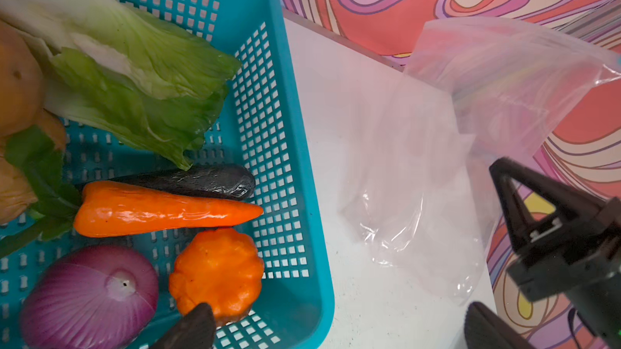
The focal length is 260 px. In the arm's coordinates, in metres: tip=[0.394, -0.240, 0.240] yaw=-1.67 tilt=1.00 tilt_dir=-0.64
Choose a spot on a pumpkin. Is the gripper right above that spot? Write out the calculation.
Pumpkin: pixel (217, 273)
Going straight down, the gripper lands at: (213, 293)
Error right in the image ≈ 0.002 m
Error up in the image ≈ 0.014 m
Image right, in the arm's axes = (cos(yaw), sin(yaw)) = (cos(-1.67), sin(-1.67)) = (-0.099, -0.995)
Image up, in the arm's axes = (-sin(yaw), cos(yaw)) = (0.995, -0.099)
Move = error right × image right + error up × image up = 0.002 × (-0.099, -0.995) + 0.014 × (0.995, -0.099) = (0.014, -0.003) m
Target = tip + move = (0.394, -0.240) + (0.014, -0.003) = (0.408, -0.243) m
Distance to move = √(0.014² + (-0.003)²) = 0.014 m
Lined up (within 0.02 m)? 0.014 < 0.02, so yes
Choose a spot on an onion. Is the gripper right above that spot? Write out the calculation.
Onion: pixel (86, 300)
Going straight down, the gripper lands at: (213, 293)
Error right in the image ≈ -0.077 m
Error up in the image ≈ -0.001 m
Image right, in the arm's axes = (cos(yaw), sin(yaw)) = (cos(-1.67), sin(-1.67)) = (-0.099, -0.995)
Image up, in the arm's axes = (-sin(yaw), cos(yaw)) = (0.995, -0.099)
Move = error right × image right + error up × image up = -0.077 × (-0.099, -0.995) + (-0.001) × (0.995, -0.099) = (0.007, 0.077) m
Target = tip + move = (0.394, -0.240) + (0.007, 0.077) = (0.401, -0.163) m
Distance to move = √(0.007² + 0.077²) = 0.077 m
Lined up (within 0.02 m)? 0.077 ≥ 0.02, so no
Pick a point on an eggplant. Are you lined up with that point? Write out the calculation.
Eggplant: pixel (206, 181)
Going straight down, the gripper lands at: (213, 293)
Error right in the image ≈ -0.015 m
Error up in the image ≈ 0.093 m
Image right, in the arm's axes = (cos(yaw), sin(yaw)) = (cos(-1.67), sin(-1.67)) = (-0.099, -0.995)
Image up, in the arm's axes = (-sin(yaw), cos(yaw)) = (0.995, -0.099)
Move = error right × image right + error up × image up = -0.015 × (-0.099, -0.995) + 0.093 × (0.995, -0.099) = (0.094, 0.006) m
Target = tip + move = (0.394, -0.240) + (0.094, 0.006) = (0.488, -0.234) m
Distance to move = √(0.094² + 0.006²) = 0.094 m
Lined up (within 0.02 m)? 0.094 ≥ 0.02, so no
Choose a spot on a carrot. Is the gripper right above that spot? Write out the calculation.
Carrot: pixel (166, 208)
Going straight down, the gripper lands at: (213, 293)
Error right in the image ≈ -0.044 m
Error up in the image ≈ 0.061 m
Image right, in the arm's axes = (cos(yaw), sin(yaw)) = (cos(-1.67), sin(-1.67)) = (-0.099, -0.995)
Image up, in the arm's axes = (-sin(yaw), cos(yaw)) = (0.995, -0.099)
Move = error right × image right + error up × image up = -0.044 × (-0.099, -0.995) + 0.061 × (0.995, -0.099) = (0.065, 0.038) m
Target = tip + move = (0.394, -0.240) + (0.065, 0.038) = (0.459, -0.202) m
Distance to move = √(0.065² + 0.038²) = 0.075 m
Lined up (within 0.02 m)? 0.075 ≥ 0.02, so no
